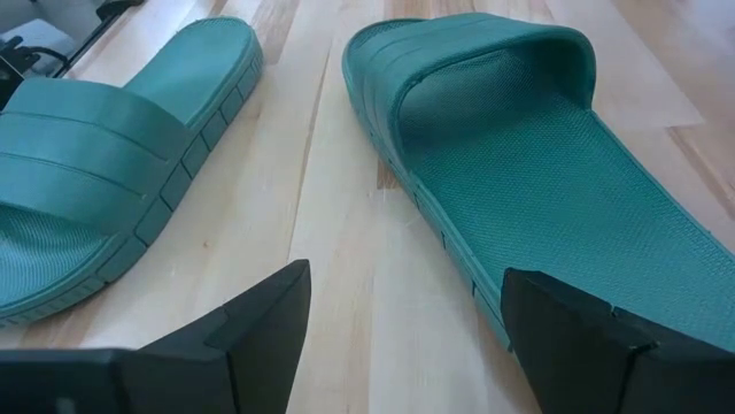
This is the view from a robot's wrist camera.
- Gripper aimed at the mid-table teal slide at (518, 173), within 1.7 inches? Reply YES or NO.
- NO
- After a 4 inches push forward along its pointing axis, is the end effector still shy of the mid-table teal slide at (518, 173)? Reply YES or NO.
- NO
